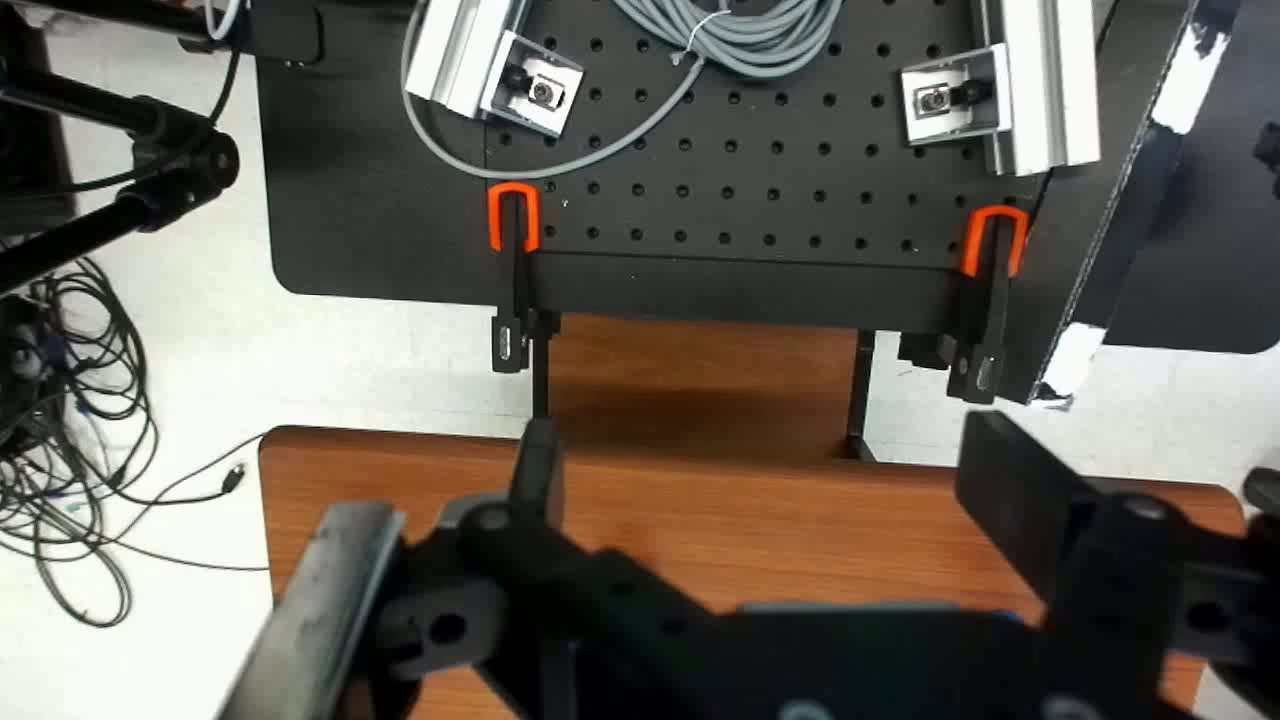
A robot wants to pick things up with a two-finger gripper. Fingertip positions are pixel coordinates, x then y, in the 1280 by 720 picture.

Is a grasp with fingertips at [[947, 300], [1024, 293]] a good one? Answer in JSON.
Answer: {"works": true}

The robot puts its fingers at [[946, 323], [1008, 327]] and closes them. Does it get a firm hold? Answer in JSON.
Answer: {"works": true}

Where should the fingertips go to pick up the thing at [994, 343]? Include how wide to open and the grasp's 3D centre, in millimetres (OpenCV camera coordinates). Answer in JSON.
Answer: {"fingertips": [[949, 301], [1018, 309]], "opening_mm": 38, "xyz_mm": [194, -33, 417]}

